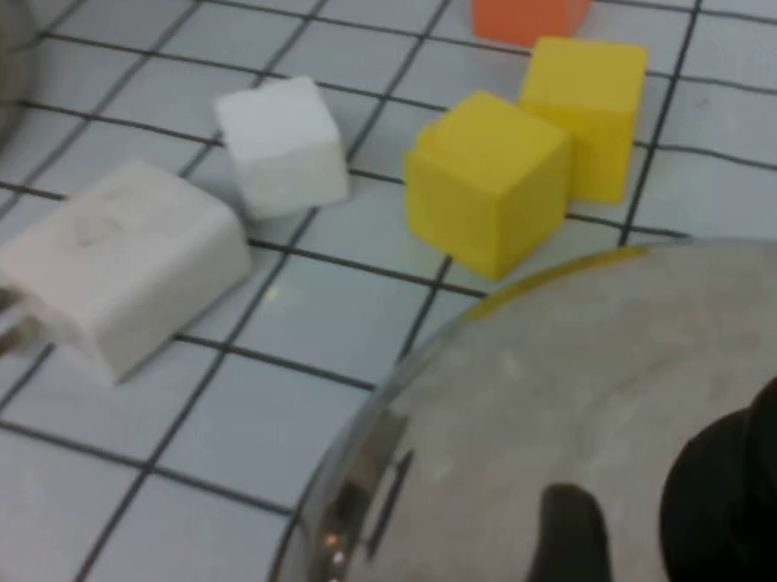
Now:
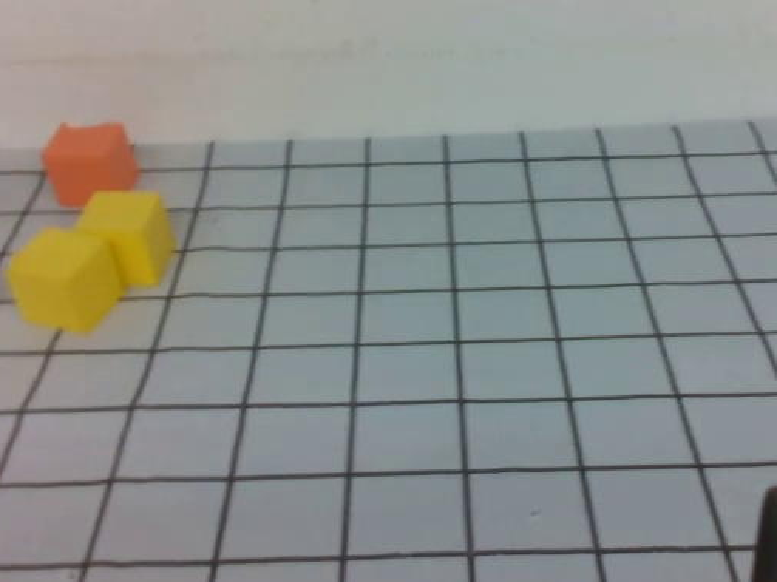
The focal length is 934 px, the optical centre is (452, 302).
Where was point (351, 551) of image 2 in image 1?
out of view
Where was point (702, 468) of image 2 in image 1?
out of view
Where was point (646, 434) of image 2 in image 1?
out of view
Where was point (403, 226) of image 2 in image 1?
out of view
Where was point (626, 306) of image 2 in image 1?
out of view
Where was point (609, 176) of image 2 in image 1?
out of view
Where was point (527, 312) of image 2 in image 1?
out of view
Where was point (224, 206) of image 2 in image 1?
[720, 80]
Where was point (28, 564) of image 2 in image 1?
out of view
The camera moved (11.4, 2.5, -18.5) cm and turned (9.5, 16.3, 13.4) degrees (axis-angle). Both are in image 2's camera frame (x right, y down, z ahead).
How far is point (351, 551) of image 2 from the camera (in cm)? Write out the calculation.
Same point in image 1: out of view, so can't triangulate
Depth by eye ≈ 36.4 cm
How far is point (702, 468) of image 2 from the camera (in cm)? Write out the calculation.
Same point in image 1: out of view, so can't triangulate
Depth by eye ≈ 39.6 cm
